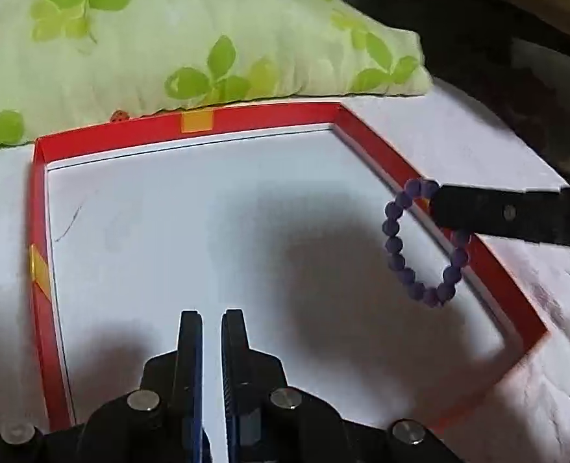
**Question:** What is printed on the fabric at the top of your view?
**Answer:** It has a print of green and yellow leaves on a pale background.

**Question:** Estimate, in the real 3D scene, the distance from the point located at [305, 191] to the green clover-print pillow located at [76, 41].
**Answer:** 230 mm

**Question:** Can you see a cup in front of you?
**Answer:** No, there is no cup in view.

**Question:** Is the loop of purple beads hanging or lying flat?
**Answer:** Hanging from a black part

